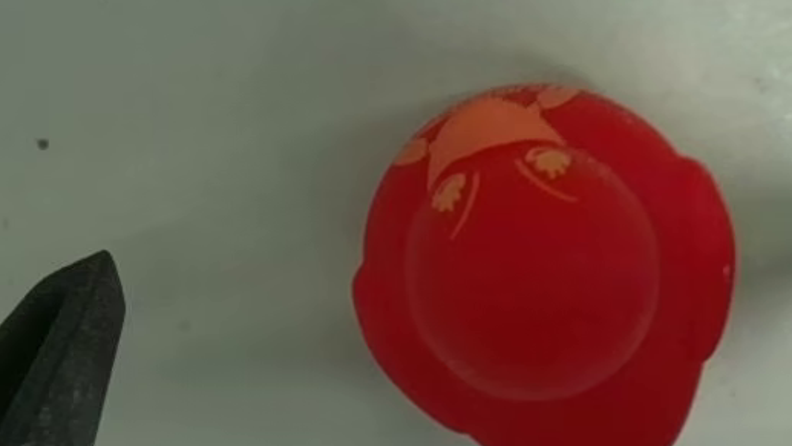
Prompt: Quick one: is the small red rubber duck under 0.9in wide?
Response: Nope.

